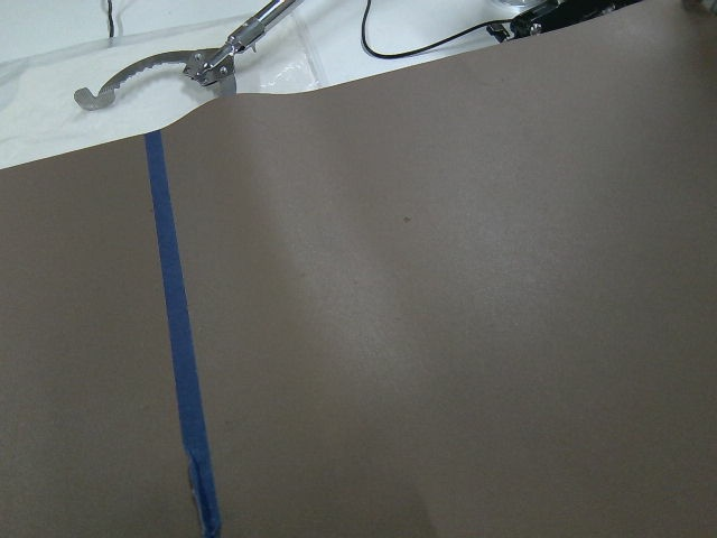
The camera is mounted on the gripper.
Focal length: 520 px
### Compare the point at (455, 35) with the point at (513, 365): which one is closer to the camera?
The point at (513, 365).

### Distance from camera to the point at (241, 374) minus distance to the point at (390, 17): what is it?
-327 mm.

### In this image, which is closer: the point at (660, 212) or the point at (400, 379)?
The point at (400, 379).

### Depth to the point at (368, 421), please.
215 mm.

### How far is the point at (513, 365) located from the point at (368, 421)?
67 mm.

